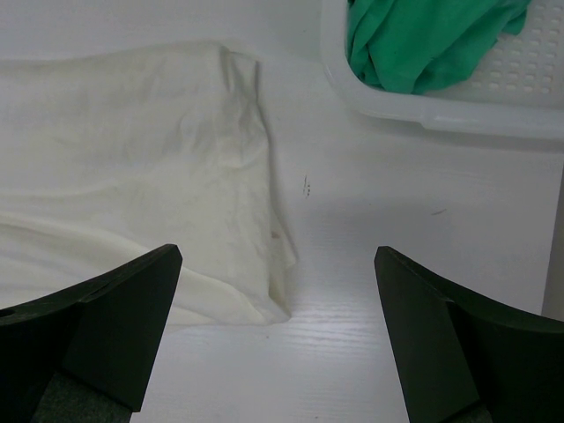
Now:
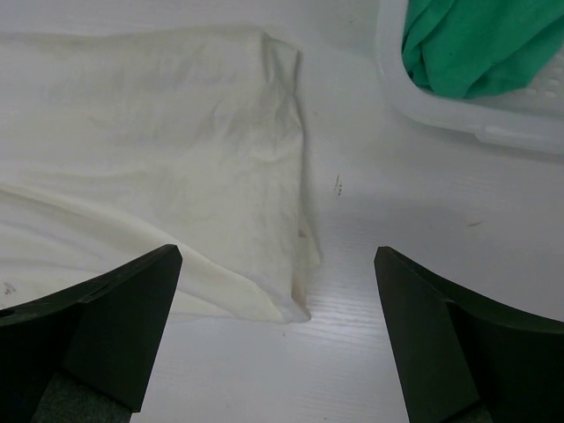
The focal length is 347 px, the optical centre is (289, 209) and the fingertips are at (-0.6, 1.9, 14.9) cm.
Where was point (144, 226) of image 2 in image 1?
[120, 241]
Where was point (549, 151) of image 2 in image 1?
[490, 134]
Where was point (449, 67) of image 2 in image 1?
[395, 65]
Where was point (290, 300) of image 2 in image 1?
[269, 300]
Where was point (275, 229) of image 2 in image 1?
[248, 232]
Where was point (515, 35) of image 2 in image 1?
[448, 32]
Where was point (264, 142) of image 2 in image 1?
[231, 150]
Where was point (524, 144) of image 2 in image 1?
[467, 129]
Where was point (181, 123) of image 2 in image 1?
[149, 138]
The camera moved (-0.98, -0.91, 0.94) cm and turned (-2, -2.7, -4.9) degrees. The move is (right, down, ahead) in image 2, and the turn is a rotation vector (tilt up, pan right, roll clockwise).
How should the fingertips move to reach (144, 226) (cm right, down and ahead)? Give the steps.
Match in image 1: (120, 241)
Lens distortion: small, but the parallax is too slight for a reliable depth
Depth by eye ≈ 28.7 cm
Right of the camera = (x − centre x) × depth ÷ focal length = (144 − 289) × 28.7 ÷ 347 = -12.0 cm
Down from the camera = (y − centre y) × depth ÷ focal length = (226 − 209) × 28.7 ÷ 347 = 1.4 cm
Offset = (right, down, depth) − fingertips = (-12.0, 1.4, 28.7) − (-0.6, 1.9, 14.9) = (-11.4, -0.5, 13.8) cm
Between the fingers? no
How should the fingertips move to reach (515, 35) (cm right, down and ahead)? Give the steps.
Match in image 1: (448, 32)
Lens distortion: small
With the camera's turn undone = (448, 32) rotated by (2, 2.7, 4.9) degrees = (487, 28)
Shift in x = 487 − 515 = -28 px
Pixels from centre = 487 − 289 = 198 px
Depth = (focal length × move right − pixels from centre × move ahead) ÷ shift = (347 × (-0.98) − 198 × 0.94) ÷ (-28) = (-340.06 − 186.12) ÷ (-28) = -526.18 ÷ (-28) = 18.8 cm
Right of the camera ≈ 12.4 cm
Down from the camera ≈ -9.5 cm
Offset = (right, down, depth) − fingertips = (12.4, -9.5, 18.8) − (-0.6, 1.9, 14.9) = (13.0, -11.4, 3.9) cm
Between the fingers? no
